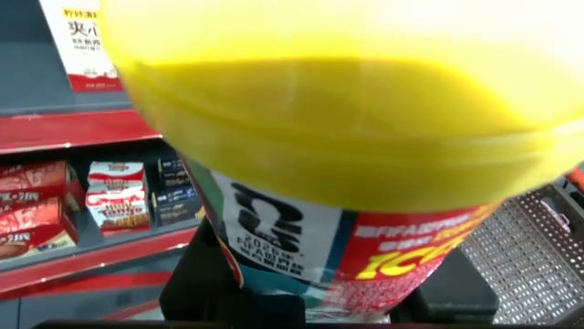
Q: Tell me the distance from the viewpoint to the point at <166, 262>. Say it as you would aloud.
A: Forty-one inches
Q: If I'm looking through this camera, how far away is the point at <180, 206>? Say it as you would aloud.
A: Twenty-six inches
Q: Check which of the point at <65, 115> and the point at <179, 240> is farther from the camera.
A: The point at <179, 240>
